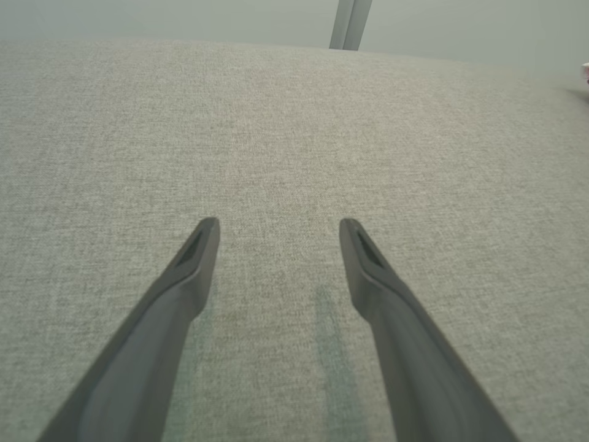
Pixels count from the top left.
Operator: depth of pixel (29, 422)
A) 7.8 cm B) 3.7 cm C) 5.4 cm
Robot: A
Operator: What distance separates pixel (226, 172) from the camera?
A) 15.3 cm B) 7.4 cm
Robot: A
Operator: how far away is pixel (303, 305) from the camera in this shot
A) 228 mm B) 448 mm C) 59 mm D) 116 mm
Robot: D
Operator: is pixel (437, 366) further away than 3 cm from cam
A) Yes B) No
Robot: A
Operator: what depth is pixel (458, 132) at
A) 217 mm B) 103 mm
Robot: A
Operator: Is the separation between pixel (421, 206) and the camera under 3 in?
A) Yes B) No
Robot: B
